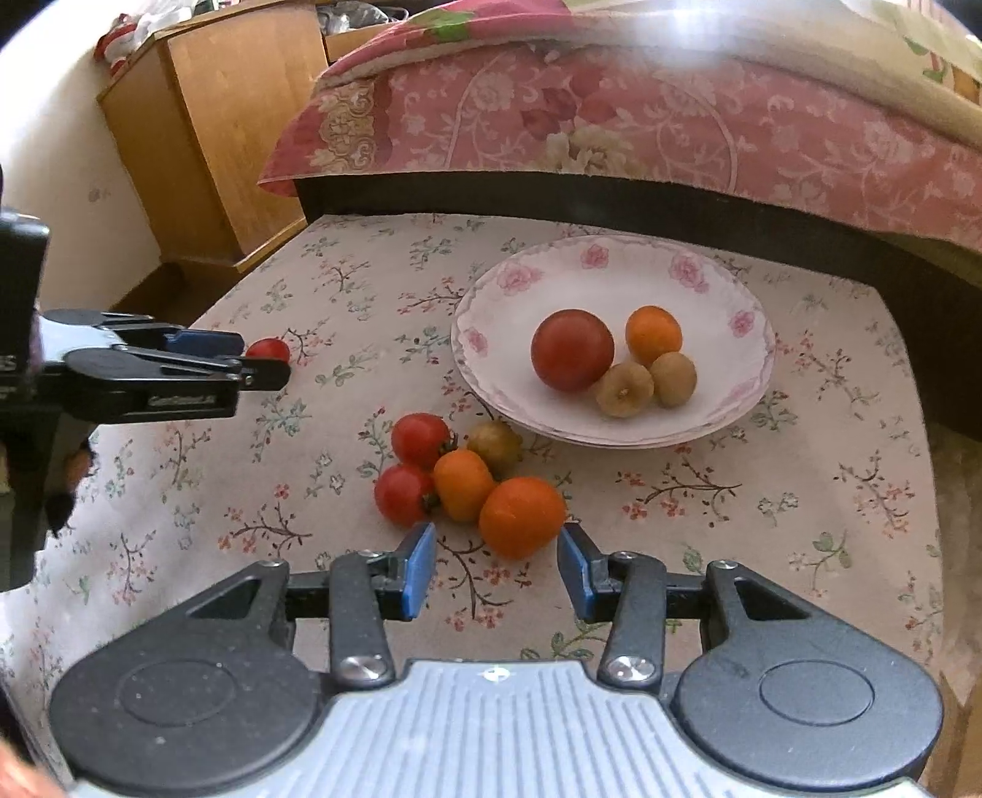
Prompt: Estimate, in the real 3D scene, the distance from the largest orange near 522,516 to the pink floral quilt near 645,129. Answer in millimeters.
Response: 301 millimeters or so.

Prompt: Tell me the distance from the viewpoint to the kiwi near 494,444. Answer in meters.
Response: It's roughly 0.211 meters from the lens.

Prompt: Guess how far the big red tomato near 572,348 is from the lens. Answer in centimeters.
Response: 22.1 centimeters.

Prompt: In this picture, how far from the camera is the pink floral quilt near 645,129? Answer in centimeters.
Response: Estimated at 28.3 centimeters.

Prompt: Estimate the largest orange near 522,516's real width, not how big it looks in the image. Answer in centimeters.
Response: It measures about 3.6 centimeters.

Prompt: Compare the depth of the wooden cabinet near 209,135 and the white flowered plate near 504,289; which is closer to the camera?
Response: the white flowered plate

